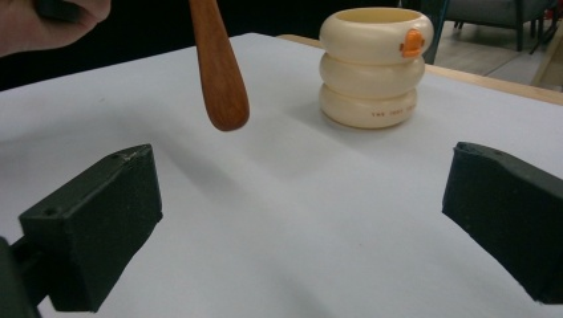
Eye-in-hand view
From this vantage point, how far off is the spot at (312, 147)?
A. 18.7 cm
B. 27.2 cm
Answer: B
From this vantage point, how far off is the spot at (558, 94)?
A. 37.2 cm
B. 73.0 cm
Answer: A
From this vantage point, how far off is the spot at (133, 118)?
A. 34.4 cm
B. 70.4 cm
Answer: A
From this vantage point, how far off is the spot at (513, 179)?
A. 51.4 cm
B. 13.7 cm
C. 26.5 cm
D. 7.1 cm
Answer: D
